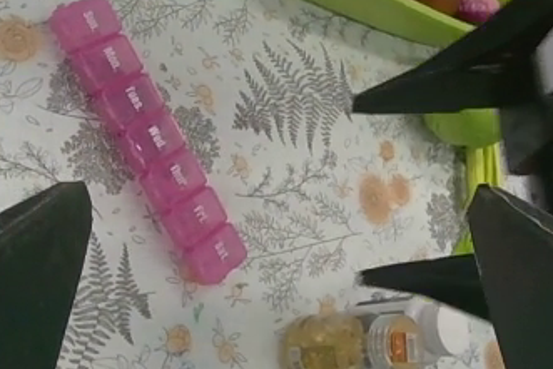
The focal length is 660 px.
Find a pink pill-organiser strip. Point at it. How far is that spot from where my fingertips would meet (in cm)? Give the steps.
Where the fingertips would meet: pixel (279, 200), depth: about 14.9 cm
Pink pill-organiser strip: pixel (137, 119), depth: about 41.3 cm
Ahead = object depth - fingertip depth = 41.3 - 14.9 = 26.4 cm
Right of the fingertips: about -9.2 cm
Down from the fingertips: about -1.9 cm
Total distance = sqrt(ahead^2 + right^2 + down^2) = sqrt(26.4^2 + (-9.2)^2 + (-1.9)^2) = 28.0 cm
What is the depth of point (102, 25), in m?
0.414
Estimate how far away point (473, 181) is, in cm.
66.9
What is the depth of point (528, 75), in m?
0.306
